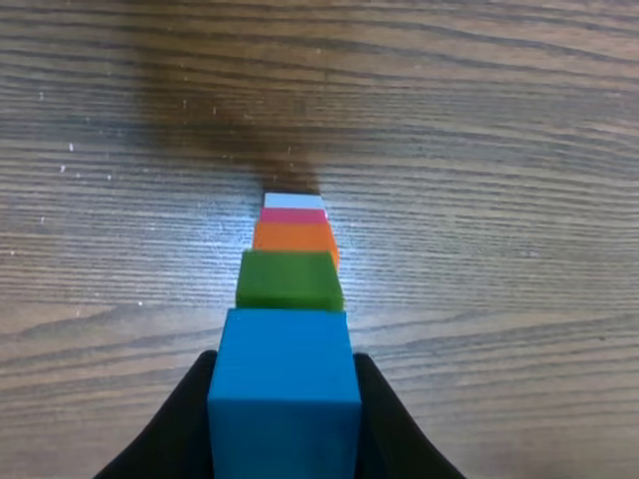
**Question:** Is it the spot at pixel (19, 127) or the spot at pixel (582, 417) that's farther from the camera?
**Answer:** spot at pixel (582, 417)

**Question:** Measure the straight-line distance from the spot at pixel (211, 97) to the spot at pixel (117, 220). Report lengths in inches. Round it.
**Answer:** 3

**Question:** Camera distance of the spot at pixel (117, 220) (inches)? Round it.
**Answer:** 8

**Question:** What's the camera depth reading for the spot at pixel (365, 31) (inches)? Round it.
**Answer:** 7

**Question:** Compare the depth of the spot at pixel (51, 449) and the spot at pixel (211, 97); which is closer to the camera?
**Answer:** spot at pixel (211, 97)

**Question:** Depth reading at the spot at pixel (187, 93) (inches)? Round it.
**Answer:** 7

